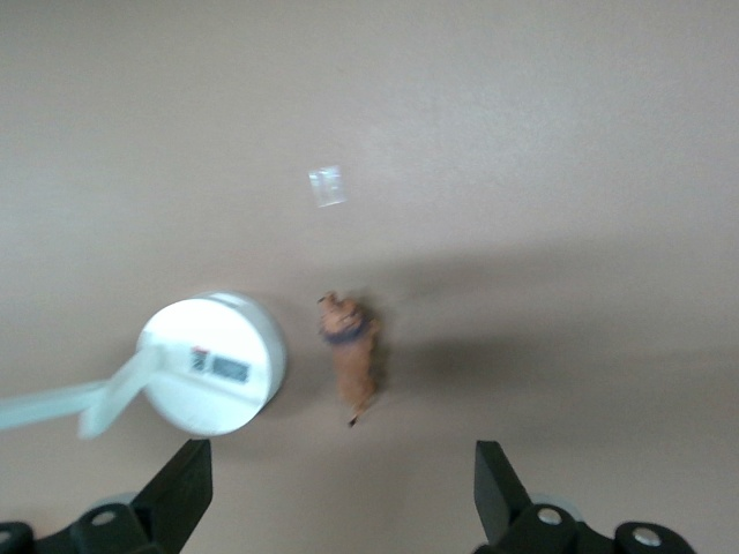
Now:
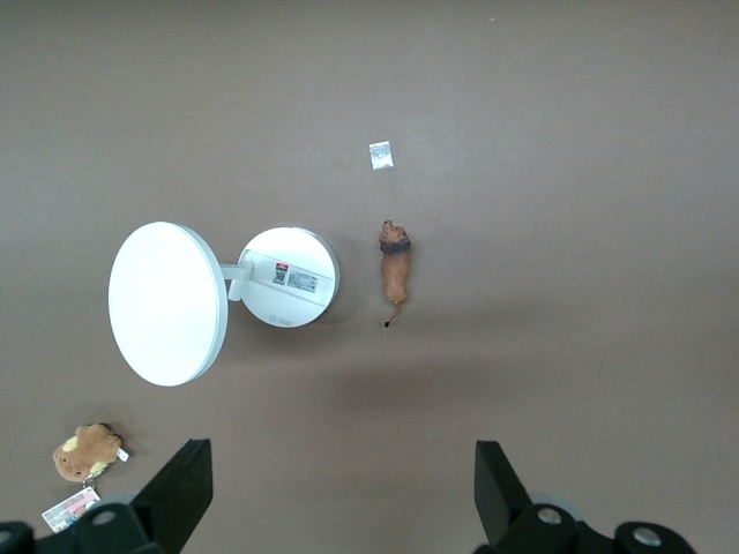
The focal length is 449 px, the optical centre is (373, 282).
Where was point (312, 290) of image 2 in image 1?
[244, 379]
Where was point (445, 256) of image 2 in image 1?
[430, 327]
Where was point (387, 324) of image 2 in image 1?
[352, 423]
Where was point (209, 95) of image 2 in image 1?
[92, 114]
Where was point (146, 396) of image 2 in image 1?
[64, 501]
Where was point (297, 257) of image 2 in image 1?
[216, 340]
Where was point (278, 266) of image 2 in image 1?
[194, 350]
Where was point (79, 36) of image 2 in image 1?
out of view
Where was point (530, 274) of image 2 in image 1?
[559, 350]
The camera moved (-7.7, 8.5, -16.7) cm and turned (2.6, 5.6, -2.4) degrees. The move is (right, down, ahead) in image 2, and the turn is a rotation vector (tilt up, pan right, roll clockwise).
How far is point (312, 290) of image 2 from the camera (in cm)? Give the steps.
In image 1: (244, 379)
Lens distortion: small
Without the rotation = (244, 379) rotated by (-2.6, -5.6, 2.4) degrees = (189, 398)
Parallax in x = 189 - 312 = -123 px
Pixels from centre = 189 - 373 = -184 px
Depth = (focal length · move right - pixels from centre · move ahead) / parallax = (449 · (-7.7) - (-184) · (-16.7)) / (-123) = (-3457.3 - 3072.8) / (-123) = -6530.1 / (-123) = 53.1 cm
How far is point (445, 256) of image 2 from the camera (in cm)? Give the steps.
In image 1: (430, 327)
Lens distortion: small
Without the rotation = (430, 327) rotated by (-2.6, -5.6, 2.4) degrees = (384, 349)
Parallax in y = 349 - 256 = 93 px
Pixels from centre = 349 - 282 = 67 px
Depth = (focal length · move down - pixels from centre · move ahead) / parallax = (449 · 8.5 - 67 · (-16.7)) / 93 = (3816.5 - (-1118.9)) / 93 = 4935.4 / 93 = 53.1 cm
